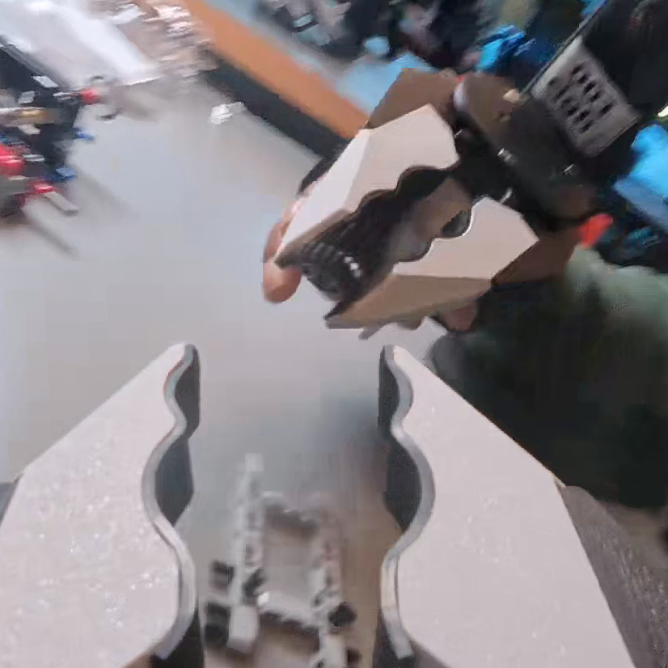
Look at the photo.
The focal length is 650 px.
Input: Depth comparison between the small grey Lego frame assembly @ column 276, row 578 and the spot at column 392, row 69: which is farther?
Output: The spot at column 392, row 69
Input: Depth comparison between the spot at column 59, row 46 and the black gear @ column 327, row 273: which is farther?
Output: The spot at column 59, row 46
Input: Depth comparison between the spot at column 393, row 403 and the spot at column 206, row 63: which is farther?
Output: The spot at column 206, row 63
